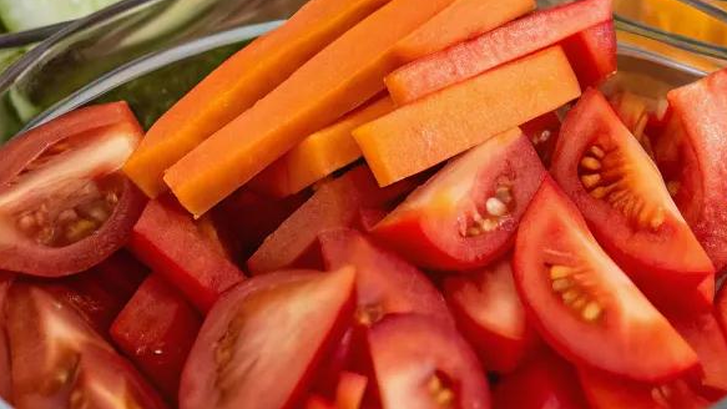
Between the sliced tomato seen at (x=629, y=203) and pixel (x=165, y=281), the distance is 11.7 centimetres.
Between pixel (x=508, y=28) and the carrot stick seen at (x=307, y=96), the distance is 5.5 centimetres.
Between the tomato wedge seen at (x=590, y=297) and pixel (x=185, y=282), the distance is 10.2 centimetres.
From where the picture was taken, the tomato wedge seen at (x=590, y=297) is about 60.2 centimetres away.
